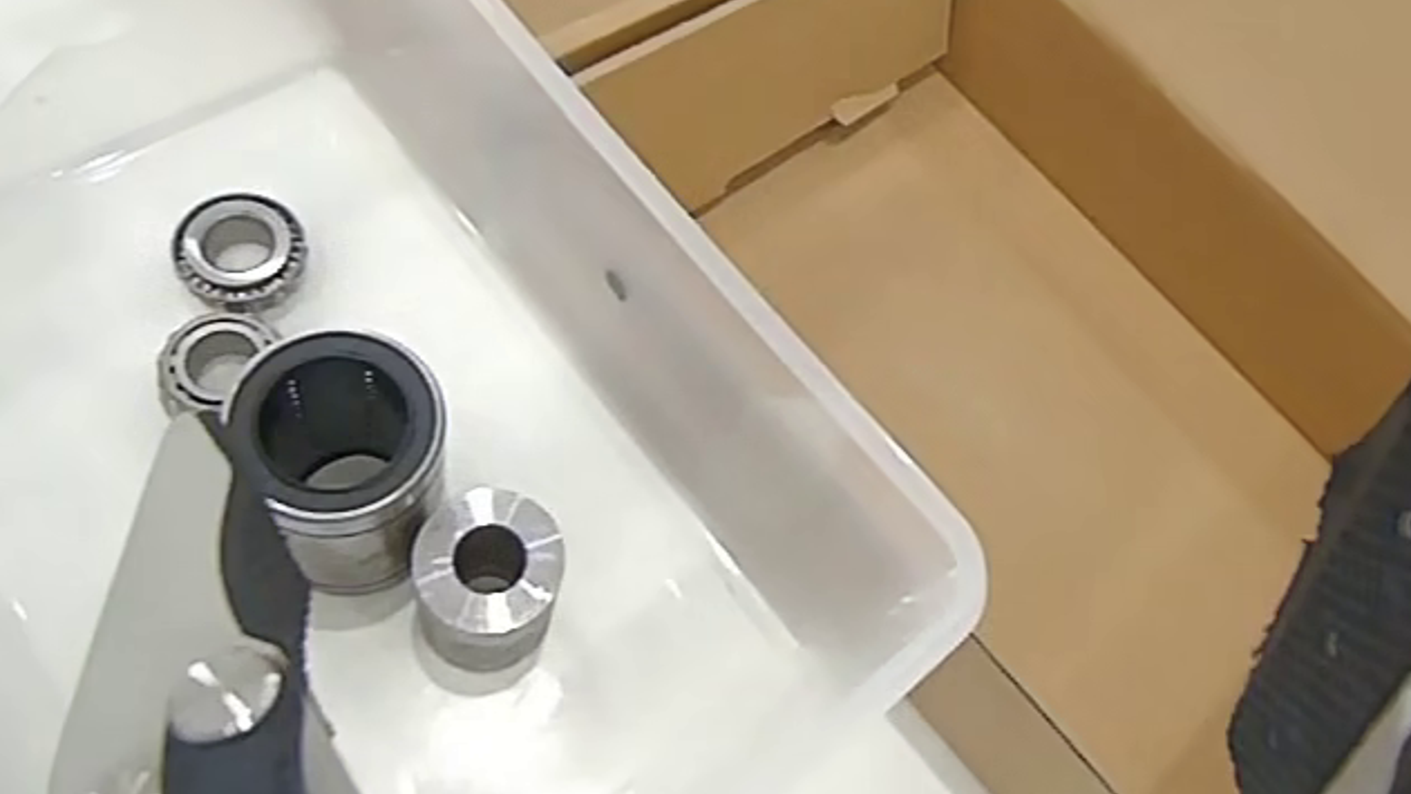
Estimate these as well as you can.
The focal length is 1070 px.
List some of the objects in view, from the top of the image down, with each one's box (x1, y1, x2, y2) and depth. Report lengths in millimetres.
silver metal ring: [172, 192, 306, 311]; 341 mm
silver metal ring: [157, 313, 280, 416]; 318 mm
metal roller bearing: [224, 333, 445, 593]; 294 mm
silver metal ring: [411, 485, 566, 671]; 286 mm

